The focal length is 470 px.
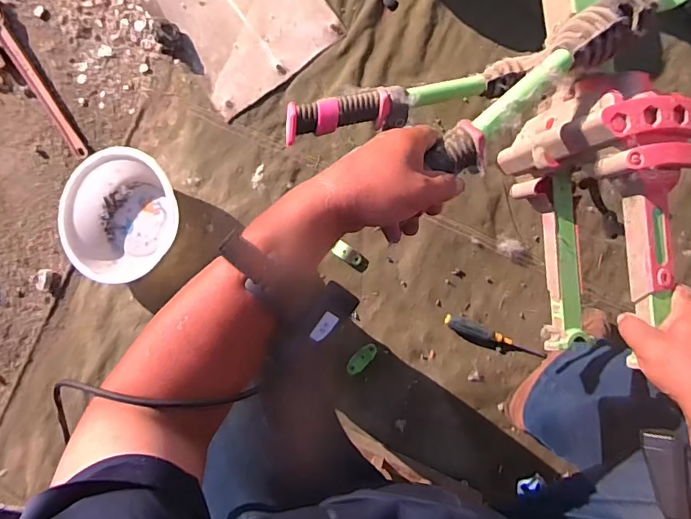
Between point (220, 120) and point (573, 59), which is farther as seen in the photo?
point (220, 120)

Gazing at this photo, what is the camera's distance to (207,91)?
0.96 meters

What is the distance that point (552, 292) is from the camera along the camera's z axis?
0.59m

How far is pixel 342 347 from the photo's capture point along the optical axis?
0.93 metres

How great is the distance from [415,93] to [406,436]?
65.5cm

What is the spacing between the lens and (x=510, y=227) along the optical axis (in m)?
0.91

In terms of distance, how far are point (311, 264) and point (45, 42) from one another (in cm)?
98.5

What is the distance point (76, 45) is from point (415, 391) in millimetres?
1004

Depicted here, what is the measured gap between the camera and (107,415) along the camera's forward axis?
1.029 ft

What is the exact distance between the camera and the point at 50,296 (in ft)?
3.29

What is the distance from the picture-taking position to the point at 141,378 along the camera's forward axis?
1.076 feet

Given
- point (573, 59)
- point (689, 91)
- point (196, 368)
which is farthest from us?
point (689, 91)

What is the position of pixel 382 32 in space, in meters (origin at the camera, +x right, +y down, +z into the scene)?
(0.071, -0.443, 0.920)

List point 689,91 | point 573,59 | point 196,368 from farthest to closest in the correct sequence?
point 689,91 → point 573,59 → point 196,368

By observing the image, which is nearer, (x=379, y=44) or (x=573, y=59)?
(x=573, y=59)

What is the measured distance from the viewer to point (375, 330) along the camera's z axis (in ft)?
3.06

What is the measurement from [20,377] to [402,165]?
1058 millimetres

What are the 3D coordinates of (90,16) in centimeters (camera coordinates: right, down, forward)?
(-53.7, -51.1, 99.5)

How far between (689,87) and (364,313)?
2.407 feet

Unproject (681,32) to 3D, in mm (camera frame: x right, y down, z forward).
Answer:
(630, -424, 885)

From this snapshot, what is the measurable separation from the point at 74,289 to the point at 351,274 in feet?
1.92

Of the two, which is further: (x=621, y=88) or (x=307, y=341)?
(x=307, y=341)

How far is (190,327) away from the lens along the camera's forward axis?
0.34m
